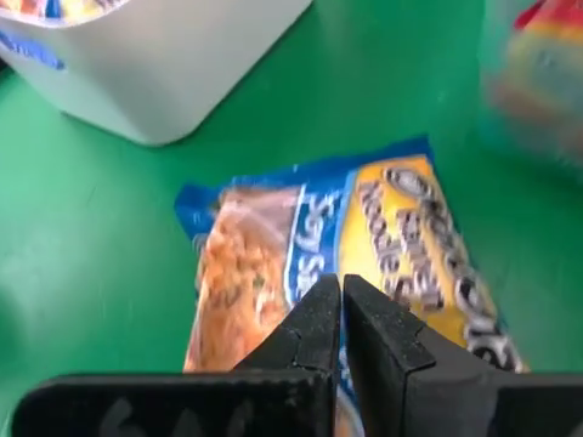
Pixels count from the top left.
The Euclidean distance from the yellow-and-blue noodle packet near (398, 231) to the surface at (122, 54) measures 0.144 m.
The surface at (162, 243) appears at a camera distance of 0.196 m.
From the camera's viewpoint, the farther of the surface at (273, 179) and the yellow-and-blue noodle packet near (398, 231) is the surface at (273, 179).
The segment joining the surface at (283, 256) and the surface at (373, 240) has a length of 0.031 m.
When the surface at (122, 54) and the surface at (326, 29) are compared by camera distance, the farther is the surface at (326, 29).
From the lens, the surface at (390, 45) is about 0.251 m away.
